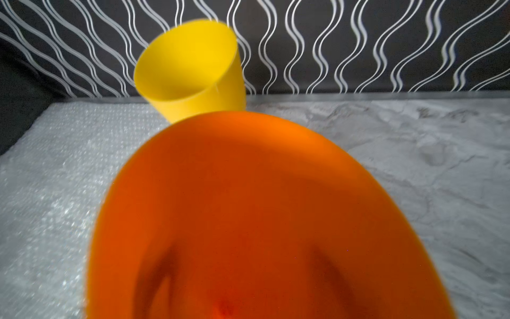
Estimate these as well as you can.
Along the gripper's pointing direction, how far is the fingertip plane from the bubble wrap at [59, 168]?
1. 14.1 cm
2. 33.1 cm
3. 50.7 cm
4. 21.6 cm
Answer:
4
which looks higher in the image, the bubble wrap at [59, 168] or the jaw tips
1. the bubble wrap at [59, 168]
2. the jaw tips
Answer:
1
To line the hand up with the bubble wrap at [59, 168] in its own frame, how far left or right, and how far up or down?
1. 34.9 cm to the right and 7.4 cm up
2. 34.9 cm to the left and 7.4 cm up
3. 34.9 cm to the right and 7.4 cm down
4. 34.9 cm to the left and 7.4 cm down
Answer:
4
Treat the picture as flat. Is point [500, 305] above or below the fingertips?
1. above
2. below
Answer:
2
